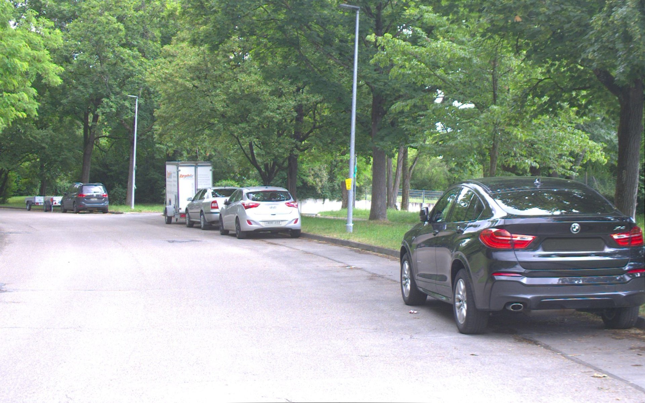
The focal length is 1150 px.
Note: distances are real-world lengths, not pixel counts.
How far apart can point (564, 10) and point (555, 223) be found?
196 inches

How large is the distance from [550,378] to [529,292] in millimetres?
1922

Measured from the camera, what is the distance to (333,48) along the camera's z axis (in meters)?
35.4

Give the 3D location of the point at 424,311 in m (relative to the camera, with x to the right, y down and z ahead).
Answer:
(1.30, 1.41, 14.34)

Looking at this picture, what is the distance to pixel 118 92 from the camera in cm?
6187

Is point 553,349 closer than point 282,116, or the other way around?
point 553,349

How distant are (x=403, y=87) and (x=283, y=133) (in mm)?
11245

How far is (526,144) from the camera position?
24.2 meters

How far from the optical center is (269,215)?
105 feet

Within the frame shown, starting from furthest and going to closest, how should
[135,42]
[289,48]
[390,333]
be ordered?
[135,42]
[289,48]
[390,333]

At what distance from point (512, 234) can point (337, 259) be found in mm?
13240

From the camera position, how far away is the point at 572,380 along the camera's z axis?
30.1ft

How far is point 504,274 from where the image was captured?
11.2m

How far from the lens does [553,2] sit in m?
15.4

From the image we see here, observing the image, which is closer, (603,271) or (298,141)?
(603,271)

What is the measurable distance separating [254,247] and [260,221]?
2597mm

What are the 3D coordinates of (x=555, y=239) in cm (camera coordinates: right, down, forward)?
(231, 41, 1134)

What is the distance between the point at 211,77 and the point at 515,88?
62.1 feet

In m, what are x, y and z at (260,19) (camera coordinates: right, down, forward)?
(-1.87, -5.49, 35.69)

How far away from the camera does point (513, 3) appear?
1539cm

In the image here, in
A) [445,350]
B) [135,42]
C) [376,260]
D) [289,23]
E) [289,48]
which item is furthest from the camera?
[135,42]

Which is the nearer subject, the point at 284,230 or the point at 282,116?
the point at 284,230

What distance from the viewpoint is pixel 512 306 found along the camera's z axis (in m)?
11.3
